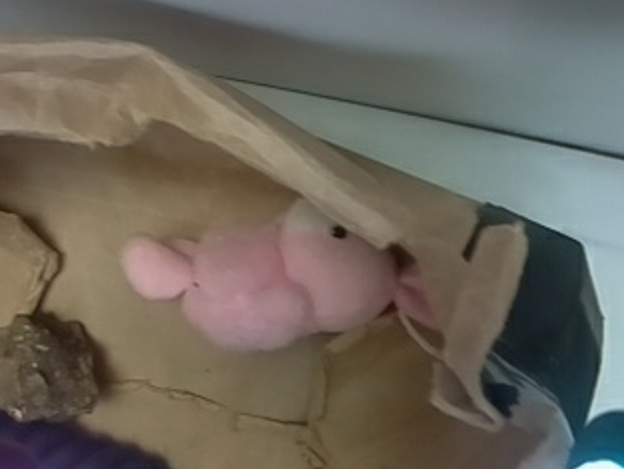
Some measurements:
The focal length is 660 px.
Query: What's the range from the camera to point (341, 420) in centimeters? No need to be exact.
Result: 21 centimeters.
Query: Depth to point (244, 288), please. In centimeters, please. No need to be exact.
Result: 18 centimeters.
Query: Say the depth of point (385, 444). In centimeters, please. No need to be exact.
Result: 21 centimeters.
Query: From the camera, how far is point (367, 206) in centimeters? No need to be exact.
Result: 11 centimeters.
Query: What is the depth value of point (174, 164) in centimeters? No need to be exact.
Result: 20 centimeters.
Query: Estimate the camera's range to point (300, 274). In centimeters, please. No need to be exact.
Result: 18 centimeters.
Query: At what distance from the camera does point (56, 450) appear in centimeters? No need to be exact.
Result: 21 centimeters.
